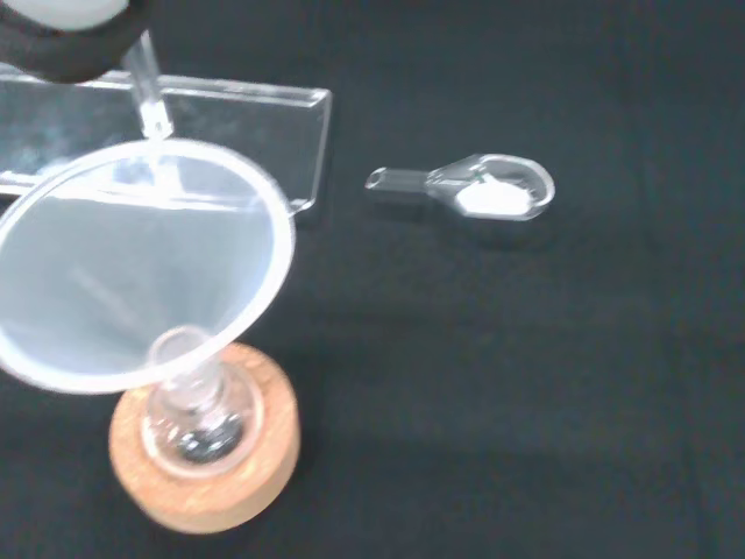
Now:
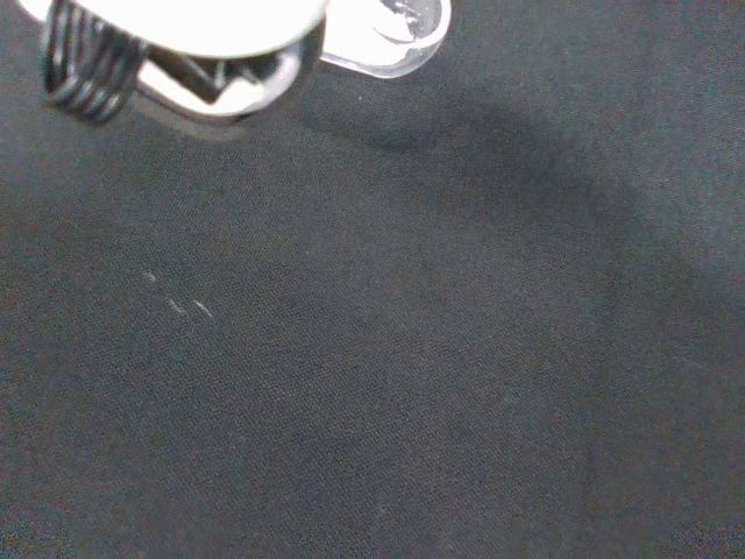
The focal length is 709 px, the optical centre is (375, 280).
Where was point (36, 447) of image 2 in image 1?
[446, 407]
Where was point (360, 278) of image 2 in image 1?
[549, 311]
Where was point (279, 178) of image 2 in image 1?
[496, 276]
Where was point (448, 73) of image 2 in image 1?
[552, 211]
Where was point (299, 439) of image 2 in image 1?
[551, 383]
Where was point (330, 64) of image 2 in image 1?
[497, 219]
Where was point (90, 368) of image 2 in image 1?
[453, 372]
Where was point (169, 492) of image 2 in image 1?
[507, 413]
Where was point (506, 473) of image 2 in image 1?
[645, 378]
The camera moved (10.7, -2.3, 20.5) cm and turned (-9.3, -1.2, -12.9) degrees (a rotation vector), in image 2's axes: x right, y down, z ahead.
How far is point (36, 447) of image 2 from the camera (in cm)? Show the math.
In image 1: (446, 407)
Lens distortion: small
Without the rotation = (446, 407) rotated by (9.3, 1.2, 12.9) degrees = (443, 306)
Parallax in x = 443 - 36 = 407 px
Pixels from centre = 443 - 375 = 68 px
Depth = (focal length * move right - pixels from centre * move ahead) / parallax = (709 * 10.7 - 68 * 20.5) / 407 = (7586.3 - 1394) / 407 = 6192.3 / 407 = 15.2 cm
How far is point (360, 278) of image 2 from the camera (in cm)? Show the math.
In image 1: (549, 311)
Lens distortion: small
Without the rotation = (549, 311) rotated by (9.3, 1.2, 12.9) degrees = (567, 237)
Parallax in x = 567 - 360 = 207 px
Pixels from centre = 567 - 375 = 192 px
Depth = (focal length * move right - pixels from centre * move ahead) / parallax = (709 * 10.7 - 192 * 20.5) / 207 = (7586.3 - 3936) / 207 = 3650.3 / 207 = 17.6 cm
